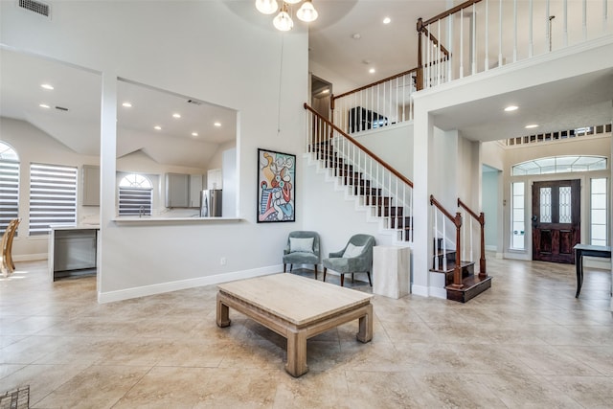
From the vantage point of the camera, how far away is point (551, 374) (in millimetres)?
2102

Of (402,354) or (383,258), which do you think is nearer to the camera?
(402,354)

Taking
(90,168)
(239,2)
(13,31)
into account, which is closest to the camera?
(13,31)

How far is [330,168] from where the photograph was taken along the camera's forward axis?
565cm

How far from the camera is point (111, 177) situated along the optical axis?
3.54 metres

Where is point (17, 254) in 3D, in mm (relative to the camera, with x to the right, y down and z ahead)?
(-6342, 1094, 6227)

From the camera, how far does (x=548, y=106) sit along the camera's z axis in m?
3.81

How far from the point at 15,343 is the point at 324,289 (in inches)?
110

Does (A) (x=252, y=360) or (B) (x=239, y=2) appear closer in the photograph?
(A) (x=252, y=360)

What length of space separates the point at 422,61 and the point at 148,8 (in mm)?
4015

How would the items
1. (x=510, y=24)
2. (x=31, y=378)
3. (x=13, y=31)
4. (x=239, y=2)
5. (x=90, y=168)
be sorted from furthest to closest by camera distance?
(x=90, y=168), (x=510, y=24), (x=239, y=2), (x=13, y=31), (x=31, y=378)

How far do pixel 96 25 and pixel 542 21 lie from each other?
8020 mm

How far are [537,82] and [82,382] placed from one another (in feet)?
16.4

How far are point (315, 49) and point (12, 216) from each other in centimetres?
790

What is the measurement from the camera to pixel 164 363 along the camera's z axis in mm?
2201

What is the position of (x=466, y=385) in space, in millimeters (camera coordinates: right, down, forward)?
(1104, 1246, 1951)

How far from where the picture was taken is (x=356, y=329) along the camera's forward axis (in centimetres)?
288

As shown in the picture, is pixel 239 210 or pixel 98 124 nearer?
pixel 239 210

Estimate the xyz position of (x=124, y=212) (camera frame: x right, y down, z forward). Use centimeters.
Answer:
(-504, 21, 787)

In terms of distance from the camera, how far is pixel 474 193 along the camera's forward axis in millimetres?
5891

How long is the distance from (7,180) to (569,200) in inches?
497

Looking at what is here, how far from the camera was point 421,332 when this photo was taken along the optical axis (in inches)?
110

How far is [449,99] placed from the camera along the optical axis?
384 centimetres
